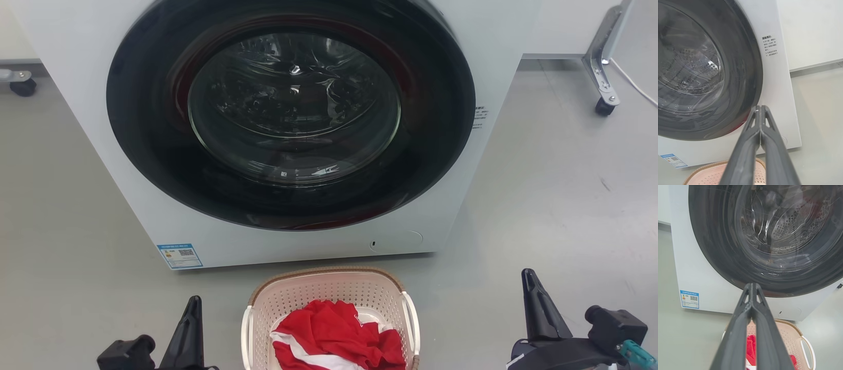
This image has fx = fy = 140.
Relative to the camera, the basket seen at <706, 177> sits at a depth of 18.8 in.
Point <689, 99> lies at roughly 19.0 in from the camera.
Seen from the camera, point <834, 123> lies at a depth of 24.3 in.
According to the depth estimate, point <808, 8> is 32.2 in from the camera.
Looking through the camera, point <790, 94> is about 16.5 in away.
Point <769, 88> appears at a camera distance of 16.1 in.
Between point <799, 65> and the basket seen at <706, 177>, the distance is 35.0 in.
